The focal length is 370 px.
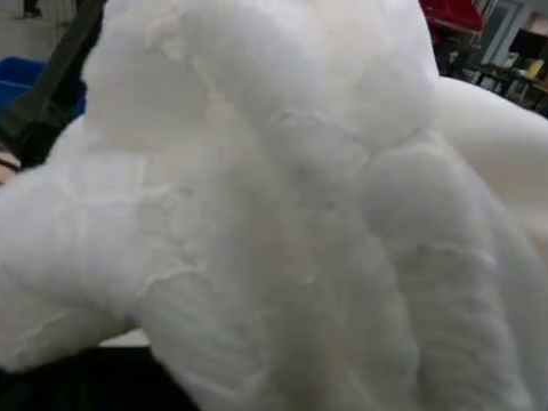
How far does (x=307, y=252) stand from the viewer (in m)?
0.06

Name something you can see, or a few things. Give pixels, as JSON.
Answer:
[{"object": "white fabric", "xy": [289, 206]}]

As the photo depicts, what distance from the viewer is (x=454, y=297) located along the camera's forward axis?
57mm

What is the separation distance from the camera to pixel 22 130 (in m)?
0.45

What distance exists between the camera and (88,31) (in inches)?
19.20

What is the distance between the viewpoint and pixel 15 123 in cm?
45.8

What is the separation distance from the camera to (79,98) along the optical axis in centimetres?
48.6
